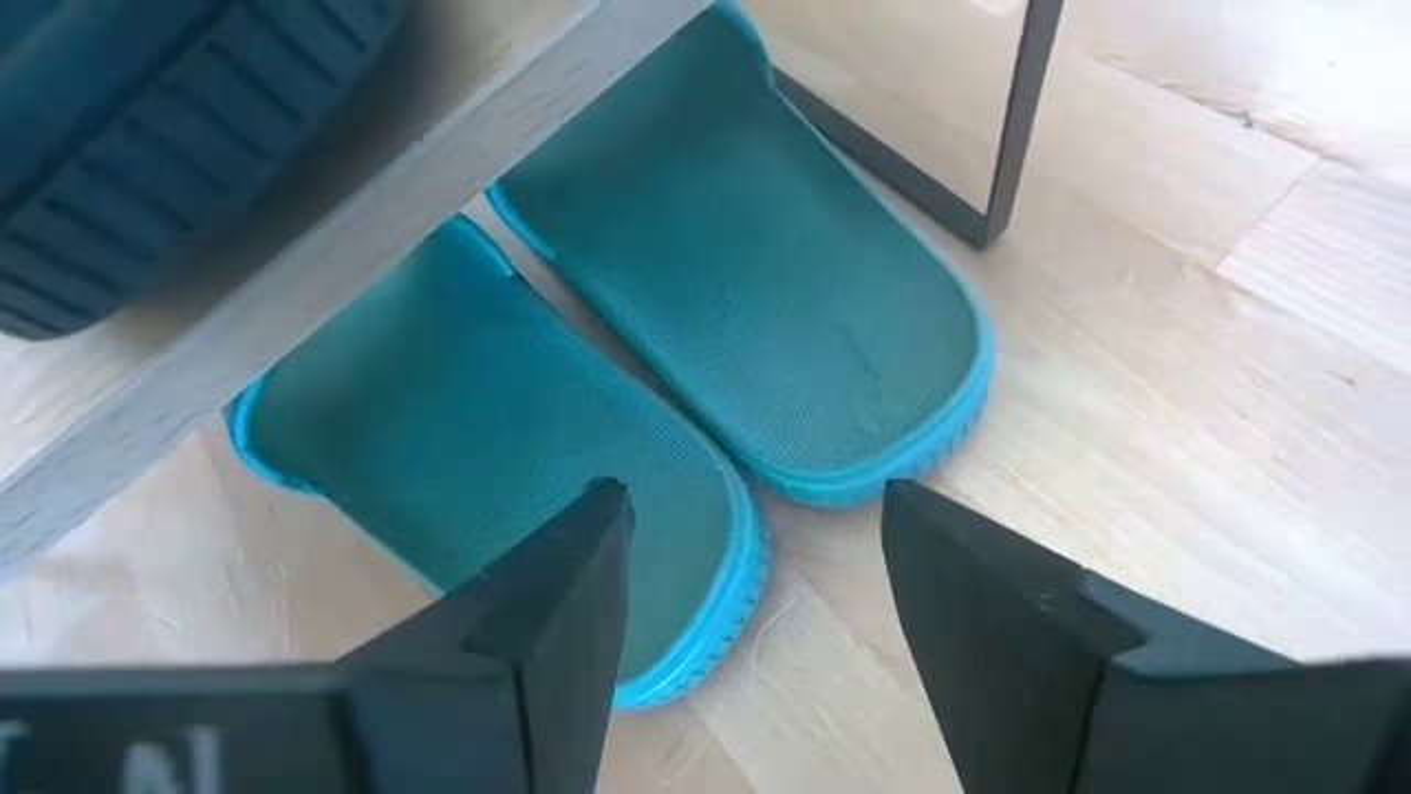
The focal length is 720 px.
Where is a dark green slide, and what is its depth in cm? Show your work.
Pixel: (688, 201)
Edge pixels: (657, 372), (871, 195)
Apparent span = √((871 − 657)² + (372 − 195)²) = 278 px
Actual span ≈ 8.4 cm
Distance from the camera = focal length × actual span / apparent span = 720 × 8.4 / 278 = 21.8 cm
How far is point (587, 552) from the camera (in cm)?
7.7
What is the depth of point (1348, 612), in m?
0.162
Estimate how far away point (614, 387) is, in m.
0.214
